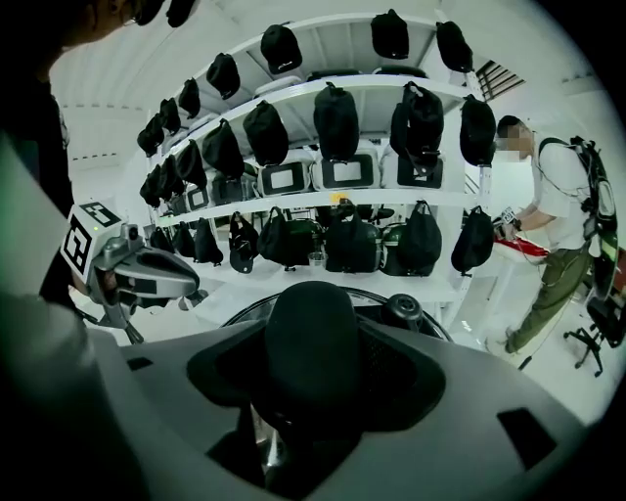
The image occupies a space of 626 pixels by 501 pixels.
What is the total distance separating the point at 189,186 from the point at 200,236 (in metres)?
0.53

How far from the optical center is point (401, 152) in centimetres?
36.7

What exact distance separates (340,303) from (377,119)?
38.16 inches

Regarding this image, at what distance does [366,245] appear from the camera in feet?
1.53

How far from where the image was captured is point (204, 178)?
606 mm

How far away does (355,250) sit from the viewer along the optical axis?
1.508 feet

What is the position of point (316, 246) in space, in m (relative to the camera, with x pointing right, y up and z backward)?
(0.028, 0.011, -0.797)

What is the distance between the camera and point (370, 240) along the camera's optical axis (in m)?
0.48

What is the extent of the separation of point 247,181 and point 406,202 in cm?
76.8

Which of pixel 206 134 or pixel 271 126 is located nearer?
pixel 271 126

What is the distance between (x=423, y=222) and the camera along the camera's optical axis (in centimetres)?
38.7

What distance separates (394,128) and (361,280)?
62.7cm

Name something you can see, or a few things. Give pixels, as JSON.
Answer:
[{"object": "black knob", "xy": [402, 310]}]

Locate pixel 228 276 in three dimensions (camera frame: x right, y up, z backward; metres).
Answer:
(-0.483, -0.165, -0.787)

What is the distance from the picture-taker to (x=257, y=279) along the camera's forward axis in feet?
2.48

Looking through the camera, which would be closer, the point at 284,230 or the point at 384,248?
the point at 284,230

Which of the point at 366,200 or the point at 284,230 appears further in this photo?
the point at 284,230

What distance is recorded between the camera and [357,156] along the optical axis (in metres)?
0.59
